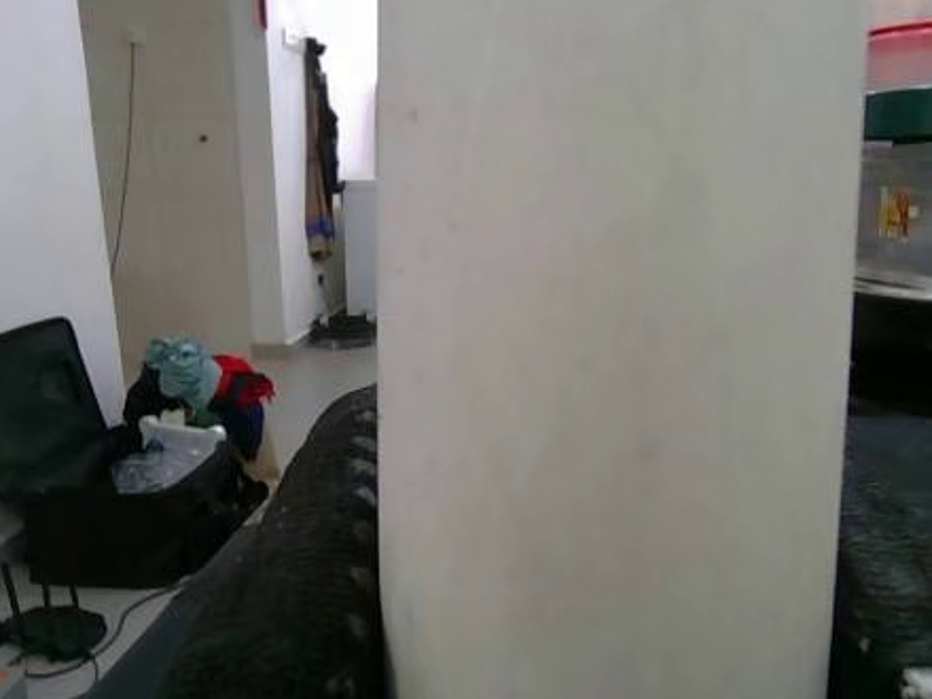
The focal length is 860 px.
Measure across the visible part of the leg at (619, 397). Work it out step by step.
True size ~ 3.3 cm
Endpoints: (380, 396), (846, 399)
Size in the image = sqrt((846 - 380)**2 + (399 - 396)**2) = 466 px
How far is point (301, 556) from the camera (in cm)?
6.3
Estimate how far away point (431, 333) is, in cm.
5.8
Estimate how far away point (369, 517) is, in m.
0.067
